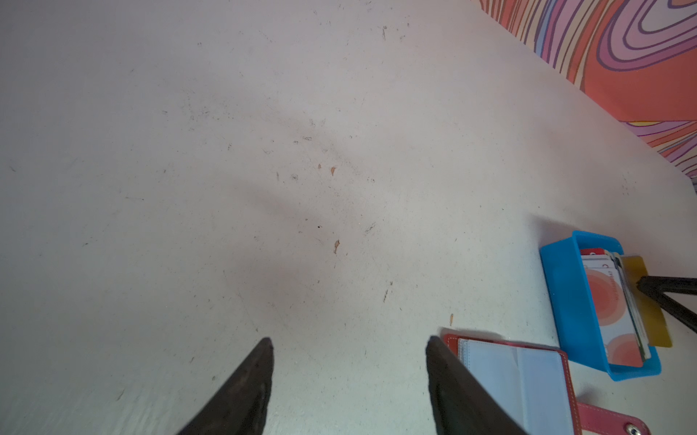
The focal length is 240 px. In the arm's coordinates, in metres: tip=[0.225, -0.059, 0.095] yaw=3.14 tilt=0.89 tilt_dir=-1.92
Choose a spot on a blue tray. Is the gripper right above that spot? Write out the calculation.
Blue tray: at (565, 274)
Spot straight below the gripper: (299, 335)
Error right in the picture ~ 0.268 m
Error up in the picture ~ 0.046 m
Picture right, in the arm's axes = (cos(yaw), sin(yaw)) = (cos(3.14), sin(3.14)) = (-1.000, 0.002)
Picture up, in the arm's axes = (-sin(yaw), cos(yaw)) = (-0.002, -1.000)
Move = error right * picture right + error up * picture up = 0.268 * (-1.000, 0.002) + 0.046 * (-0.002, -1.000) = (-0.268, -0.045) m
New position = tip + move = (0.225, -0.059) + (-0.268, -0.045) = (-0.043, -0.104) m
Distance to move = sqrt((-0.268)**2 + (-0.045)**2) = 0.272 m
Lined up (within 0.02 m)? 0.272 >= 0.02, so no
